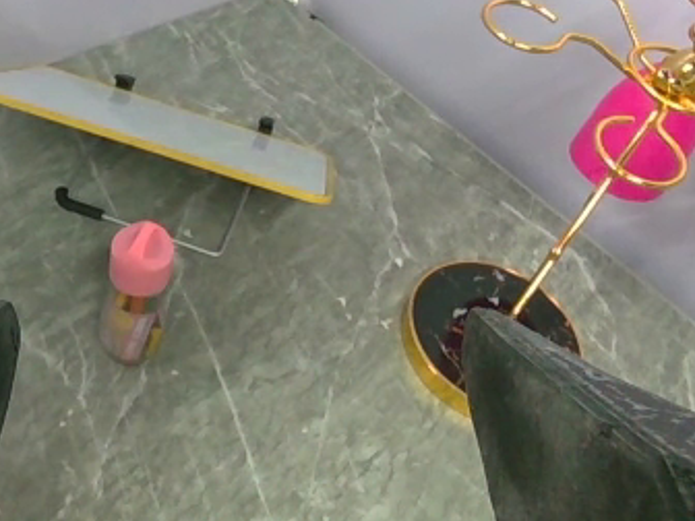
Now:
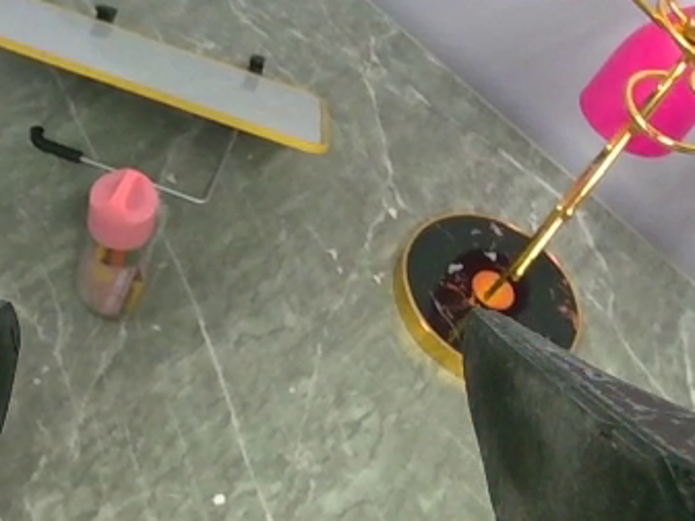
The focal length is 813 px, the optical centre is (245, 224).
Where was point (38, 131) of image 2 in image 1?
[63, 191]
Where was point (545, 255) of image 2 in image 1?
[545, 297]
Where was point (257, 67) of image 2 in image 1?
[267, 128]
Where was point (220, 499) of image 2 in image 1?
out of view
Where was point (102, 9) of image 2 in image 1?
[121, 78]
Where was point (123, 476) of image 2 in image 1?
[144, 513]
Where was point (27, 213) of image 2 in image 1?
[53, 268]
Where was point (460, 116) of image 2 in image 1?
[462, 170]
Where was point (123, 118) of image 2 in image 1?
[141, 178]
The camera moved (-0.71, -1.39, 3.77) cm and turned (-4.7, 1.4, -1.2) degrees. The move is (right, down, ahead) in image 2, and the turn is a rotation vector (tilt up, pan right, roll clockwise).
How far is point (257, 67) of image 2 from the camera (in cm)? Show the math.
In image 1: (267, 128)
Lens distortion: small
Corrected for the turn = (267, 128) rotated by (4.7, -1.4, 1.2) degrees = (250, 60)
Disparity in x = 250 - 257 = -7 px, too small to triangulate
Depth ~ 74.7 cm
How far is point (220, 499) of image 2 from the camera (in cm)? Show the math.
In image 1: out of view, so can't triangulate
Depth ~ 52.6 cm
